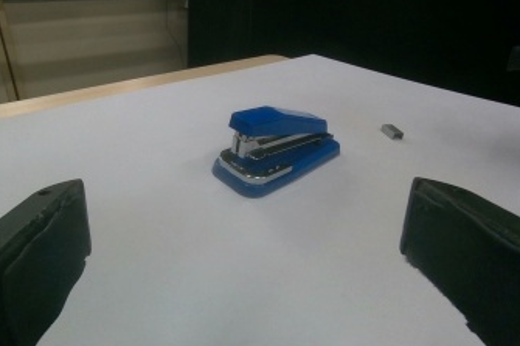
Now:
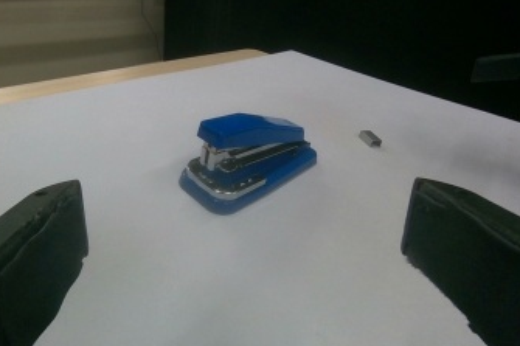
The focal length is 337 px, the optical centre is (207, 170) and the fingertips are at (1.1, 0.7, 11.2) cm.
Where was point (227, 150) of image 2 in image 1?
[256, 139]
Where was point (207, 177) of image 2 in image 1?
[238, 165]
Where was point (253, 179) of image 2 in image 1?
[281, 166]
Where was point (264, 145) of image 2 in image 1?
[290, 135]
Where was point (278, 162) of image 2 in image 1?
[303, 151]
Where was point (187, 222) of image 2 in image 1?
[220, 204]
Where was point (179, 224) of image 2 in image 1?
[213, 206]
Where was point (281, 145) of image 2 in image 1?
[306, 136]
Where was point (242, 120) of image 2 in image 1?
[270, 112]
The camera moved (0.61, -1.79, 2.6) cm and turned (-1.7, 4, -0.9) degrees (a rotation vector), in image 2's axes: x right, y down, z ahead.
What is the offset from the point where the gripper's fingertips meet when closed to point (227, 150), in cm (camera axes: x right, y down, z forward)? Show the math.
Same point in image 1: (256, 139)
Lens distortion: small
With the camera's turn undone = (256, 139) rotated by (1.7, -4, 0.9) degrees = (233, 130)
Shift in y = 130 - 150 = -20 px
Pixels from centre = 130 - 170 = -40 px
Depth = (focal length · move down - pixels from centre · move ahead) / shift = (337 · (-1.79) - (-40) · 2.6) / (-20) = (-603.23 - (-104)) / (-20) = -499.23 / (-20) = 25.0 cm
Right of the camera = (x - centre x) · depth / focal length = (227 - 207) · 25.0 / 337 = 1.5 cm
Down from the camera = (y - centre y) · depth / focal length = (150 - 170) · 25.0 / 337 = -1.5 cm
From the fingertips = (right, down, depth) - fingertips = (1.5, -1.5, 25.0) - (1.1, 0.7, 11.2) = (0.4, -2.2, 13.8) cm
If I closed now, would that point be between the fingertips? no
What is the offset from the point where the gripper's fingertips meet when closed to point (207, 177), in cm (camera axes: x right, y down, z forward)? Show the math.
Same point in image 1: (238, 165)
Lens distortion: small
With the camera's turn undone = (238, 165) rotated by (1.7, -4, 0.9) degrees = (215, 155)
Shift in y = 155 - 177 = -22 px
Pixels from centre = 155 - 170 = -15 px
Depth = (focal length · move down - pixels from centre · move ahead) / shift = (337 · (-1.79) - (-15) · 2.6) / (-22) = (-603.23 - (-39)) / (-22) = -564.23 / (-22) = 25.6 cm
Right of the camera = (x - centre x) · depth / focal length = (207 - 207) · 25.6 / 337 = 0.0 cm
Down from the camera = (y - centre y) · depth / focal length = (177 - 170) · 25.6 / 337 = 0.5 cm
From the fingertips = (right, down, depth) - fingertips = (0.0, 0.5, 25.6) - (1.1, 0.7, 11.2) = (-1.1, -0.2, 14.4) cm
If I closed now, would that point be between the fingertips? no
